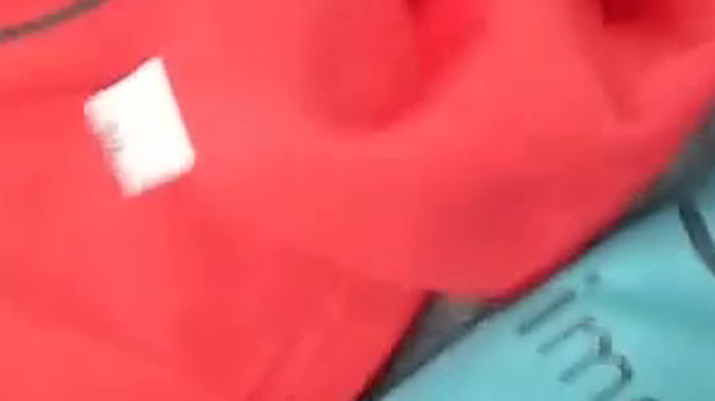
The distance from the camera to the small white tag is 19.6 cm.
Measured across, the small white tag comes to 1.5 cm.
